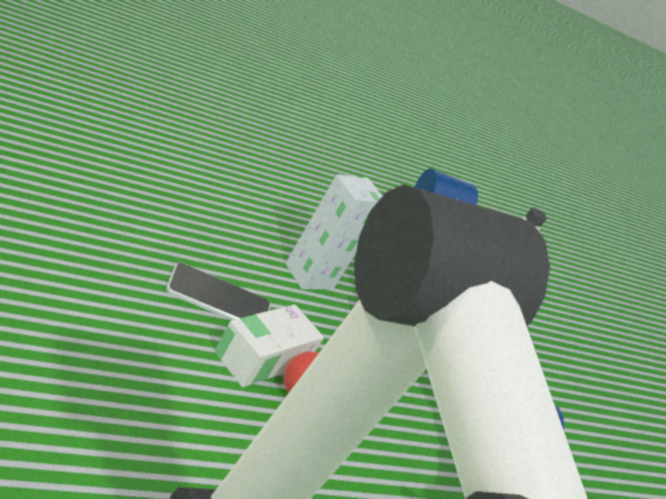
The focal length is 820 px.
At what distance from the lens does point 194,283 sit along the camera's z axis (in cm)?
124.1

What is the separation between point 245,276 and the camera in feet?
4.363

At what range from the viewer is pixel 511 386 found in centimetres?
49.7

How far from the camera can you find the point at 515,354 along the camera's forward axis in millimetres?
507

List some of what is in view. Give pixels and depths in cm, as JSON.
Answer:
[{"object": "phone", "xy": [214, 293], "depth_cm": 124.5}, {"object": "box", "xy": [266, 344], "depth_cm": 112.2}]

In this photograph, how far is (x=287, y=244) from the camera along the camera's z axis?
4.811 feet

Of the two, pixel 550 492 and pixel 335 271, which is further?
pixel 335 271

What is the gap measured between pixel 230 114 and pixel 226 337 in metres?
0.751

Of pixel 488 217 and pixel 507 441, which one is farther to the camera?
pixel 488 217

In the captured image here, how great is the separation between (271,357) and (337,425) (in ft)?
1.668

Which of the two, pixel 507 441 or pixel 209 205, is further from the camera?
pixel 209 205

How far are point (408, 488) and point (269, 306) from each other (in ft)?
1.155

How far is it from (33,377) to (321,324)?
1.604 feet

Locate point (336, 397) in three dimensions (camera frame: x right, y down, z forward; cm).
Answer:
(0.3, 11.0, 60.9)

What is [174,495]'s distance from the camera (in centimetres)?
78.2

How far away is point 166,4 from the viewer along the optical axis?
207.3 centimetres

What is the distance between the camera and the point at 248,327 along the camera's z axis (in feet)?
3.715

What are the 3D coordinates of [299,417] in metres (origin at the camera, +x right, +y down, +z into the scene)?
(-0.026, 0.131, 0.638)
